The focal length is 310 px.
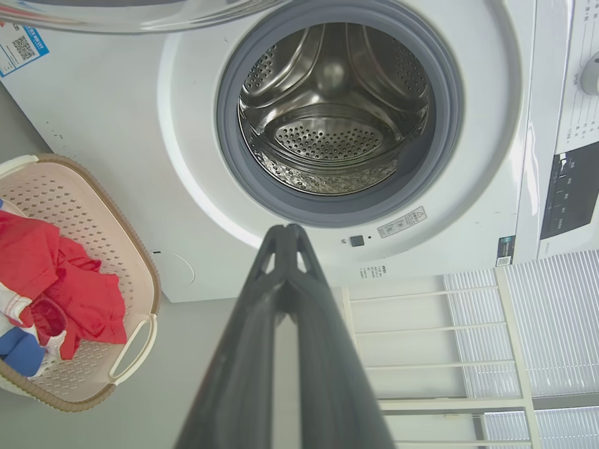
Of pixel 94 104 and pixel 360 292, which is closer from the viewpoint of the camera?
pixel 94 104

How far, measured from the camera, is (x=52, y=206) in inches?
17.38

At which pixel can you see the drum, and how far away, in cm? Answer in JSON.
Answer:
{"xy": [333, 112], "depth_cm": 81.8}

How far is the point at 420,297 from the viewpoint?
2049mm

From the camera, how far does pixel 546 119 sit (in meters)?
0.391

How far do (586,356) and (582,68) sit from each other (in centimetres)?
198.6

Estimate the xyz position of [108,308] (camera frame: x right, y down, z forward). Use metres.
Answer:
(-0.282, 0.125, 0.439)

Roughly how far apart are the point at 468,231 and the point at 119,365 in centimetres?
69.2

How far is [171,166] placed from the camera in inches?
19.00

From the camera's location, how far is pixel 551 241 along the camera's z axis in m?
0.509

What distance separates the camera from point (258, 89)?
2.533 ft

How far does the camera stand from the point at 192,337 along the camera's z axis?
816 millimetres

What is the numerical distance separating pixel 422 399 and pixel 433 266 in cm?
180.2

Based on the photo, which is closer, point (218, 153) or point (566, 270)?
point (218, 153)

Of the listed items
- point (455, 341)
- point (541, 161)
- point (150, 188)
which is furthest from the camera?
point (455, 341)

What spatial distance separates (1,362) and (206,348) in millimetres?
609

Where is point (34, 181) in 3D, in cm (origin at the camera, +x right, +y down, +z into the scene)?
(-36.8, -6.0, 39.8)

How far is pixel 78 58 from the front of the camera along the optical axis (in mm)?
392
